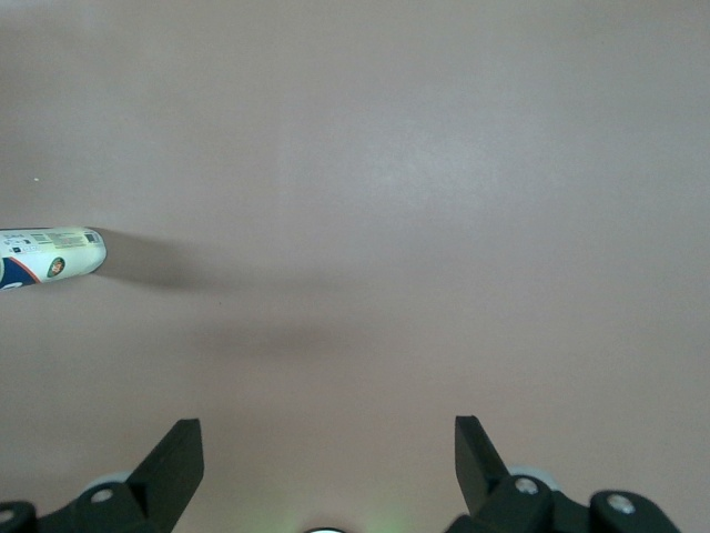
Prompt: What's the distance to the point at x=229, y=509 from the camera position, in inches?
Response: 28.5

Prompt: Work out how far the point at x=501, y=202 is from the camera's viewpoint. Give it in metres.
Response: 0.650

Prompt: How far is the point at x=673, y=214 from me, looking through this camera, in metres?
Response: 0.648

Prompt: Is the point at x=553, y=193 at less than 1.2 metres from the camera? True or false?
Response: true

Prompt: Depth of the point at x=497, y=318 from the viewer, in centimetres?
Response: 67.4

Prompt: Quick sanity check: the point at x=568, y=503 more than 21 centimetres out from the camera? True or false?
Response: false

